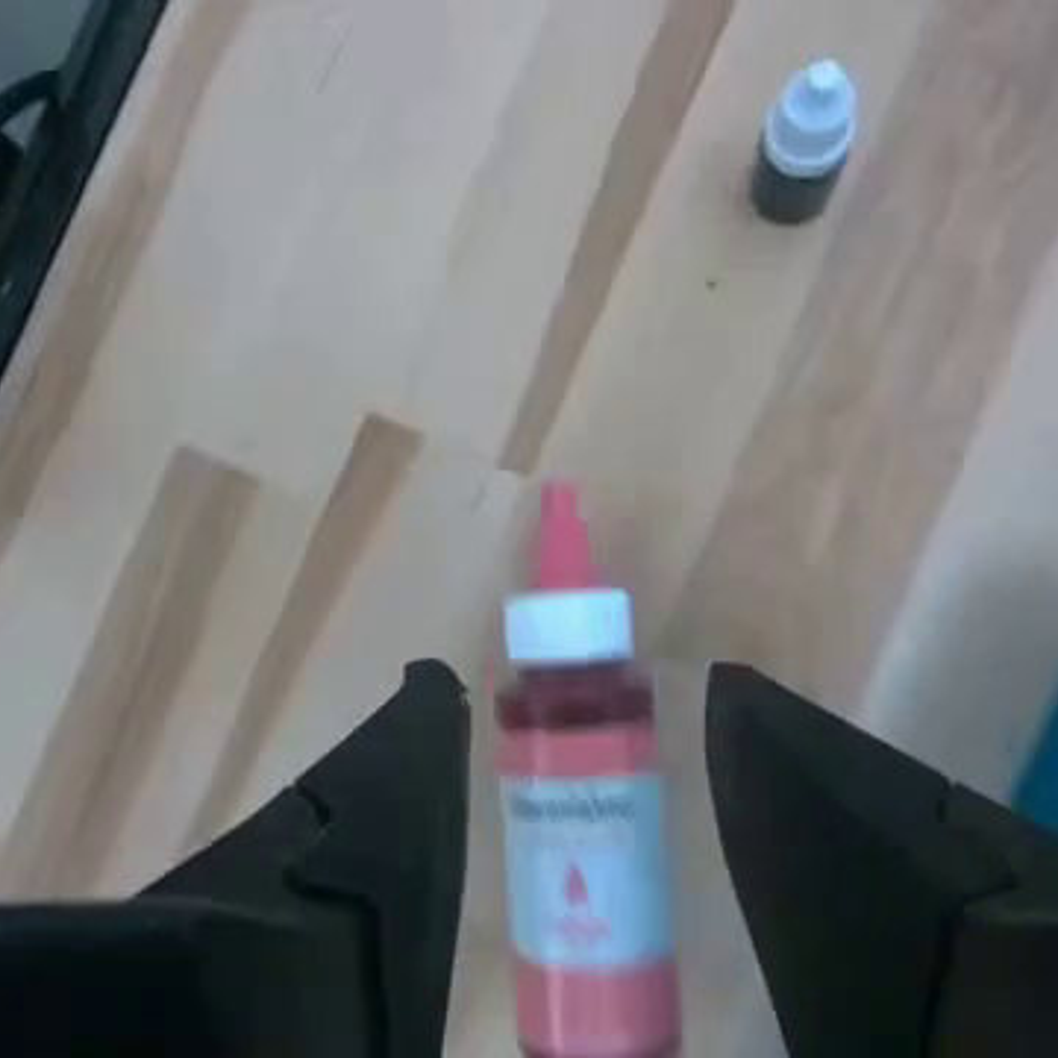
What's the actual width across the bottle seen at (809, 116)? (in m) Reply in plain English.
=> For the bottle seen at (809, 116), the width is 0.017m.
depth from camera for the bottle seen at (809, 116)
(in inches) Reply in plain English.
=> From the viewpoint of this photo, the bottle seen at (809, 116) is 7.4in away.
